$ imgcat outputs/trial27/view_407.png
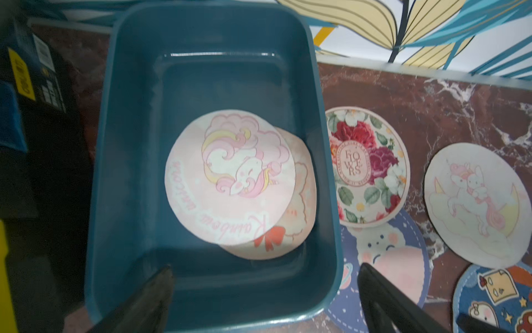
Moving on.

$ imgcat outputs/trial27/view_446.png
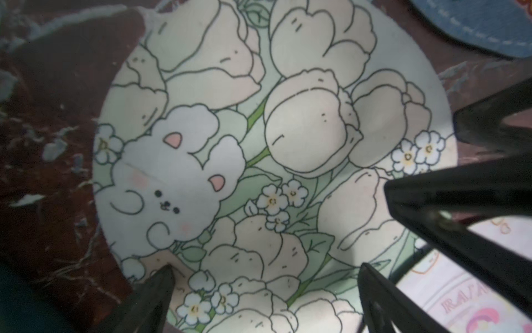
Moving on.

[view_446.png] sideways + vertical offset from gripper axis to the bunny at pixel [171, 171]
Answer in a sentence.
Go 4.5 cm to the left and 4.5 cm up.
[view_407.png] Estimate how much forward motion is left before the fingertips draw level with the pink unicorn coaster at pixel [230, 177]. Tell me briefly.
The pink unicorn coaster at pixel [230, 177]: 16.3 cm.
